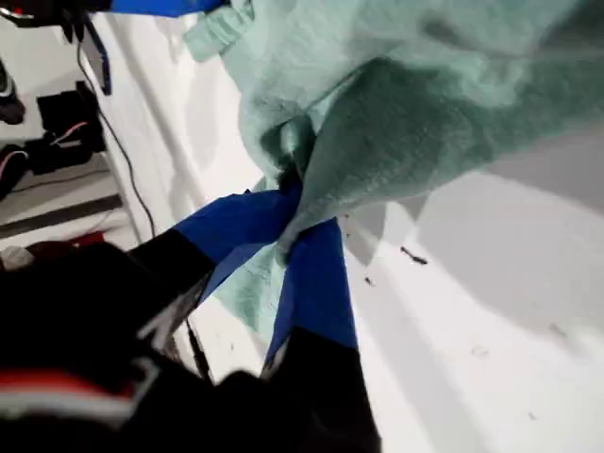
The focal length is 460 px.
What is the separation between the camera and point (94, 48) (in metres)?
0.51

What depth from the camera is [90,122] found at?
0.66 metres
